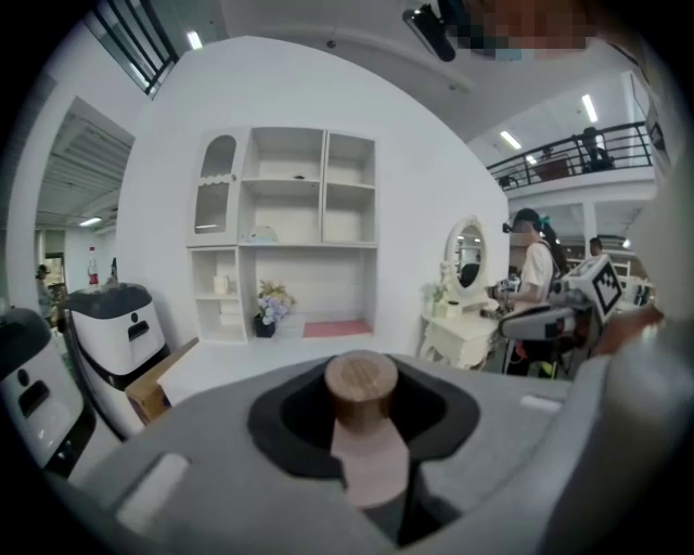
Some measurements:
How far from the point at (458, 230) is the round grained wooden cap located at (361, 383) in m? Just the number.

1.557

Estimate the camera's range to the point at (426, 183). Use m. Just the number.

1.168

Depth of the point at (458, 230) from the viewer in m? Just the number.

1.236

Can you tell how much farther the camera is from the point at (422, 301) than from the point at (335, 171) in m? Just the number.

0.310

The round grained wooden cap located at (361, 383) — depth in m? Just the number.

0.072

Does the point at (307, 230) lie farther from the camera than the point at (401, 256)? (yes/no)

No

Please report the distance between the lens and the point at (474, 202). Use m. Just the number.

1.322

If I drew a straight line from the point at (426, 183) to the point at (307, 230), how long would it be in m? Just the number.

1.028

